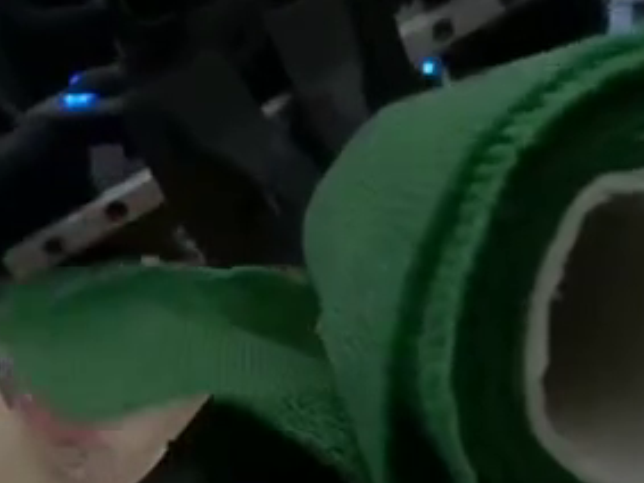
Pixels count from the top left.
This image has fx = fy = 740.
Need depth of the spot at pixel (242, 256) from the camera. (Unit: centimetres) 19.2 cm
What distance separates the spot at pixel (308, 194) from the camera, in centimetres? 15.5 cm
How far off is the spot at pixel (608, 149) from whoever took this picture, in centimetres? 6.7 cm
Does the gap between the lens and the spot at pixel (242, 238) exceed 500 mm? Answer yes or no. No
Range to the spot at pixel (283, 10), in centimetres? 18.1 cm
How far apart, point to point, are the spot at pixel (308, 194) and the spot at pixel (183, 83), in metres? 0.045 m
